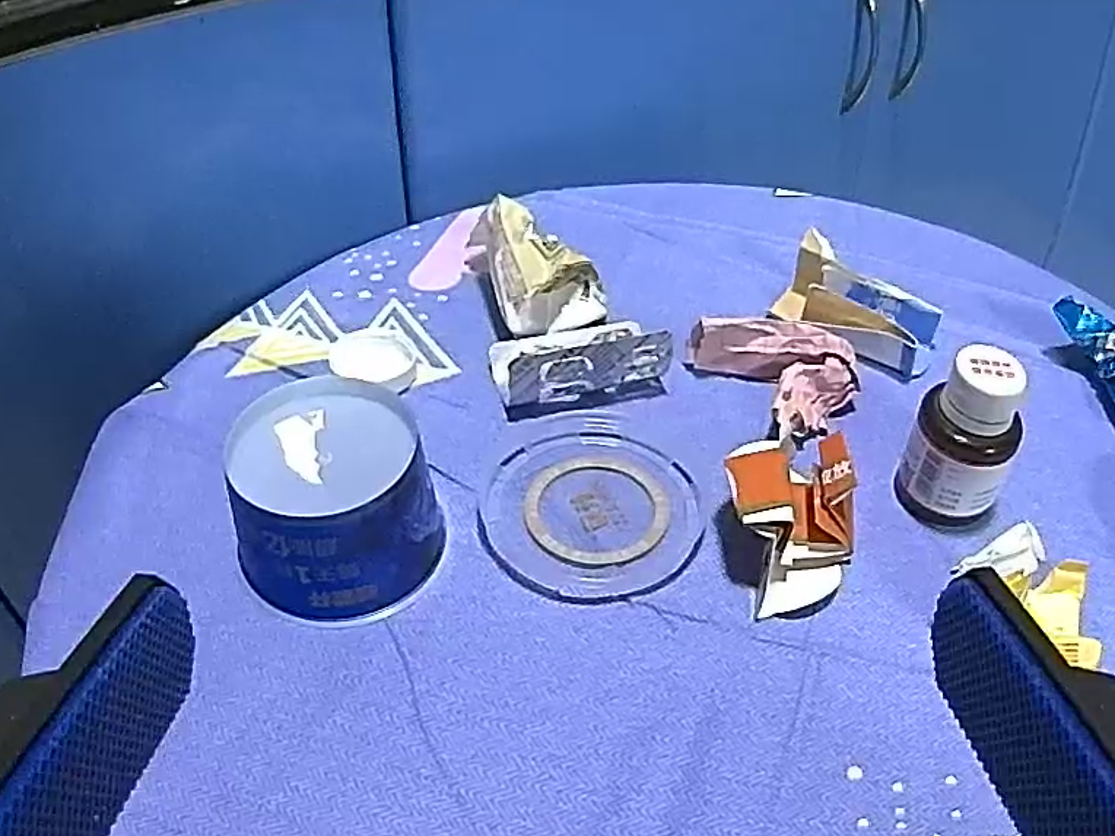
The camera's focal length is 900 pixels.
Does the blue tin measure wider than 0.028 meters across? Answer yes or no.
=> yes
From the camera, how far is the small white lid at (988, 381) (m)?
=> 0.306 meters
